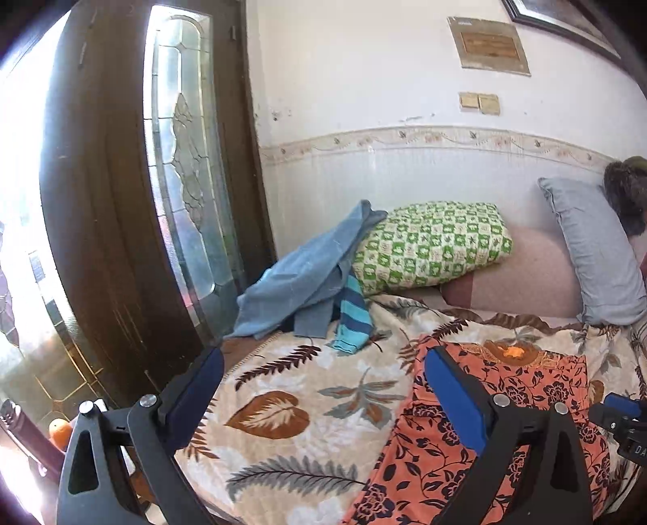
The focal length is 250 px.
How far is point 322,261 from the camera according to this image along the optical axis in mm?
678

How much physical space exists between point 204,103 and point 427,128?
3.090 feet

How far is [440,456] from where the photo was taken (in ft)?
0.922

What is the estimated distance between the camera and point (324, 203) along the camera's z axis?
3.868 ft

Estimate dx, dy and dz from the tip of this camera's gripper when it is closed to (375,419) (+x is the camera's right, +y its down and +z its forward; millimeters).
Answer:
(93, 216, 248)

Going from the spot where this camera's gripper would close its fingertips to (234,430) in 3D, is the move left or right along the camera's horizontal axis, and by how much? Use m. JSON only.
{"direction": "left", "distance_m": 0.162}

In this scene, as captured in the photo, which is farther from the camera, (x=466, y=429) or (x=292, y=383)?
(x=292, y=383)

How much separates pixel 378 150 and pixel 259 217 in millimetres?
663

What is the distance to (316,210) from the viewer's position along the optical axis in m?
1.217

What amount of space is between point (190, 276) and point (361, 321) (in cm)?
67.7

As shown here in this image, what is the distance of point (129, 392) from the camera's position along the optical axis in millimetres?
611

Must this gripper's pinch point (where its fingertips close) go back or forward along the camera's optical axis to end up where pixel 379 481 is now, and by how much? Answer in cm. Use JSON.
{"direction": "forward", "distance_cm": 12.9}

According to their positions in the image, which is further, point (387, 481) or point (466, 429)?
point (387, 481)

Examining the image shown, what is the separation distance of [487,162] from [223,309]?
4.262 feet

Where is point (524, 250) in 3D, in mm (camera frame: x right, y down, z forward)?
(669, -90, 616)

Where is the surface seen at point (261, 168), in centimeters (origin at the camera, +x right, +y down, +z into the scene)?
(-30.4, -54.5, 113.2)

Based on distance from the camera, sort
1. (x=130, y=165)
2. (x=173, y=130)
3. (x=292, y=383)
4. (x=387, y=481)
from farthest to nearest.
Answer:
(x=173, y=130) → (x=130, y=165) → (x=292, y=383) → (x=387, y=481)

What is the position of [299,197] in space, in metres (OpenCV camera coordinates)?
(-0.119, -0.410, 1.226)

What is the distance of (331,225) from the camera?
1218 mm

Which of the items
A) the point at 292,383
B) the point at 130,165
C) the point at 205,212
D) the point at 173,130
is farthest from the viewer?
the point at 205,212

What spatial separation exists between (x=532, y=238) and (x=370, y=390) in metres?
0.765

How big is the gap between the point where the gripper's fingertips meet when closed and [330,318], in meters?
0.542

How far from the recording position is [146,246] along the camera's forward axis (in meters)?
0.688

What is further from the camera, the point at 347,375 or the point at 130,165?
the point at 130,165

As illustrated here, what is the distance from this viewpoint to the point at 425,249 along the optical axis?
2.192 ft

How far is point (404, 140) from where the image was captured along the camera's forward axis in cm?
87.9

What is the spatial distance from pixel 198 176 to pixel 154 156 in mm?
222
